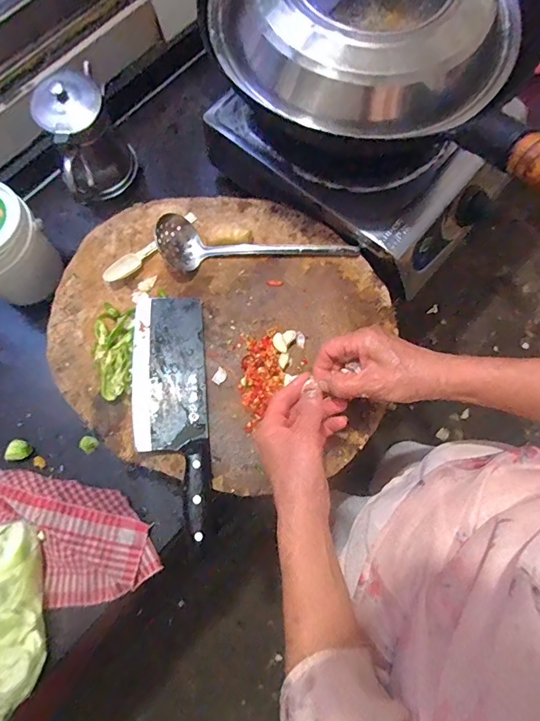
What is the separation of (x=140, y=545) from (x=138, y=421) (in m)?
0.17

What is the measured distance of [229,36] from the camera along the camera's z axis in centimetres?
46.4

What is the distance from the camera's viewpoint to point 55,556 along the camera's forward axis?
1.701 ft

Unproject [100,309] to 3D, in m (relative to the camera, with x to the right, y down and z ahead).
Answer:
(-0.212, -0.063, 0.530)

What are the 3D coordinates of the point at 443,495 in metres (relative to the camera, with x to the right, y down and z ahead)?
(0.160, 0.125, 0.392)

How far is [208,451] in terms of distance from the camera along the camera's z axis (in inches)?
18.92

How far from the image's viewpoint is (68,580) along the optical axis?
51.9 cm

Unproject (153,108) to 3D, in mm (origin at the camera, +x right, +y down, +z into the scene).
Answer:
(-187, -403, 679)

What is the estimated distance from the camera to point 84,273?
1.764 feet

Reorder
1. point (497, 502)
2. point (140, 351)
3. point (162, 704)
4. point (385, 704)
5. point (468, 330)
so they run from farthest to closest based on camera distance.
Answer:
1. point (468, 330)
2. point (162, 704)
3. point (140, 351)
4. point (497, 502)
5. point (385, 704)

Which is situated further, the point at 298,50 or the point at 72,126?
the point at 72,126

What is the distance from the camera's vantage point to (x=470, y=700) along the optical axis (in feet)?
0.69

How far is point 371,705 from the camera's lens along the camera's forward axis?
0.952 ft

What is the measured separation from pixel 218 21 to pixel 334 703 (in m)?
0.63

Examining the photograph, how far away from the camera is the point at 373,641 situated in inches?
13.90

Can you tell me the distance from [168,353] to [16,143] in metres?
0.36

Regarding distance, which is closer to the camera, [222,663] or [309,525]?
[309,525]

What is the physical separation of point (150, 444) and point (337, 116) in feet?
1.34

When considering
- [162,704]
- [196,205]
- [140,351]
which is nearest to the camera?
[140,351]

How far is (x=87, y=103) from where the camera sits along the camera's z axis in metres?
0.54

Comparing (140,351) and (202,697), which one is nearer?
(140,351)

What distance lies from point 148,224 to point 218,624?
3.734 ft

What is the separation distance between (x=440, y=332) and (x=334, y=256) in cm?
95.1
